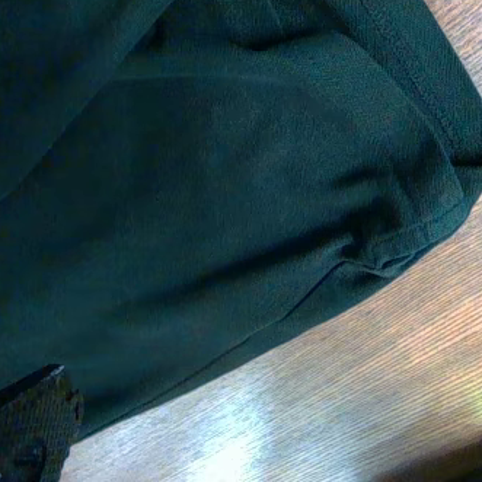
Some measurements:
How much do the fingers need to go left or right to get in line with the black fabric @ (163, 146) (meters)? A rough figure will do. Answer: left 0.06m
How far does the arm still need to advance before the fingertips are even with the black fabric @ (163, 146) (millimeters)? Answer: roughly 144mm
